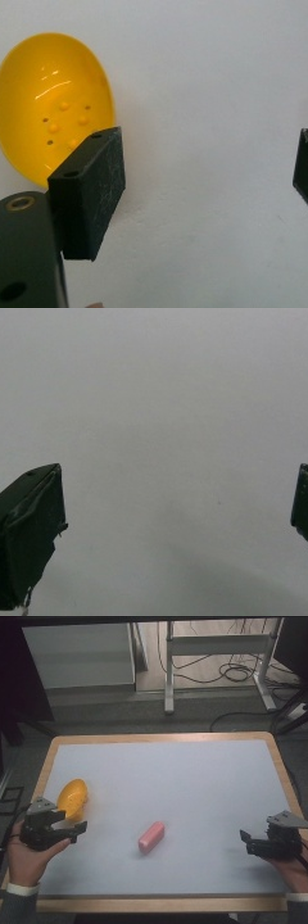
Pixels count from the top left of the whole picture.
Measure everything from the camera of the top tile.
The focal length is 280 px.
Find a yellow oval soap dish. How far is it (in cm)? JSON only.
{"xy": [51, 107], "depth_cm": 21.2}
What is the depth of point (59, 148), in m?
0.201
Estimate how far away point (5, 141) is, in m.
0.177
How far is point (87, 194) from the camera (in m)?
0.078
